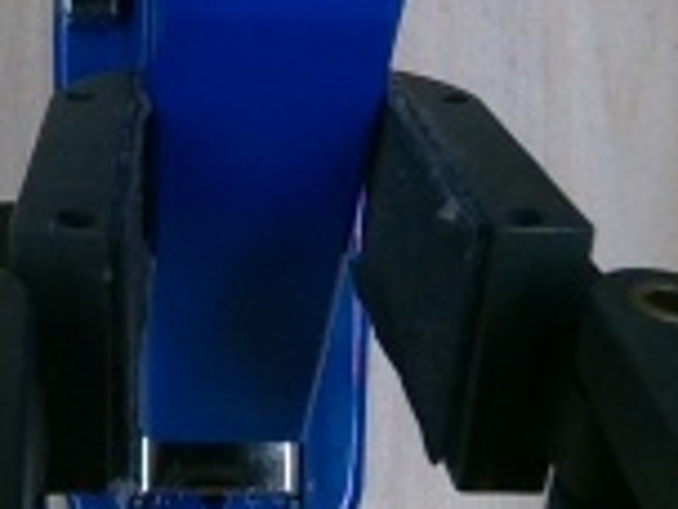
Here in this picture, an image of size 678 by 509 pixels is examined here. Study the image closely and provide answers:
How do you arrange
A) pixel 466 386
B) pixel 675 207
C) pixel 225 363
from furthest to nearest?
pixel 675 207 > pixel 225 363 > pixel 466 386

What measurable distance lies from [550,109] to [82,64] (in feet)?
0.282

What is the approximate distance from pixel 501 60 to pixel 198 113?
0.102 metres

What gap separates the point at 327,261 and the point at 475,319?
0.028 m

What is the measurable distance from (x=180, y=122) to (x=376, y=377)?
8.9 cm

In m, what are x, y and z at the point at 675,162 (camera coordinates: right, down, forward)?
(0.061, -0.017, 0.187)

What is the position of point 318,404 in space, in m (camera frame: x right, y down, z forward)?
(-0.004, 0.024, 0.161)

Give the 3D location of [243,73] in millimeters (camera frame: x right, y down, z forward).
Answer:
(-9, -17, 92)

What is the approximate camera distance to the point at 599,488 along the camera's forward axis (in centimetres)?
7.9

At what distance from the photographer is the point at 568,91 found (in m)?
0.185

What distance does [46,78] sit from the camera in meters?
0.169

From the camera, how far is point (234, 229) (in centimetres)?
10.2

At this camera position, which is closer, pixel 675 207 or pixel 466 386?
pixel 466 386

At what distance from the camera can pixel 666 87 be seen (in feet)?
0.619

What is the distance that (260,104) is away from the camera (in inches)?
3.71

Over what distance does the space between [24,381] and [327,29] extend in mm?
45

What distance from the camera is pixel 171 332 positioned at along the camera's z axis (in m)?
0.108

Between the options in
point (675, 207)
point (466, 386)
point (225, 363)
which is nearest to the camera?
point (466, 386)

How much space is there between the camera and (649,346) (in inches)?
2.79

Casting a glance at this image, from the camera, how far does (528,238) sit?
0.076 metres

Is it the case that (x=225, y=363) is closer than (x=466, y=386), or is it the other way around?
(x=466, y=386)
